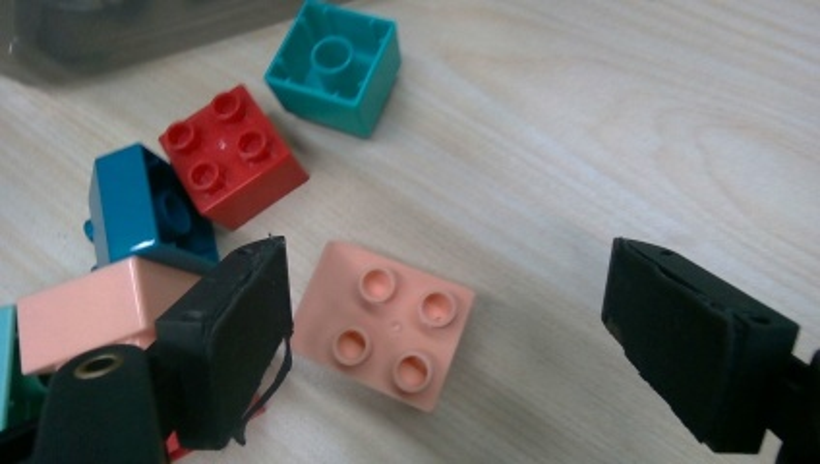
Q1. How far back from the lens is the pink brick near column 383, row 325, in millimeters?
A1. 109 mm, roughly.

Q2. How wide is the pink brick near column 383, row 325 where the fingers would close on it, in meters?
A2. It's about 0.042 m across.

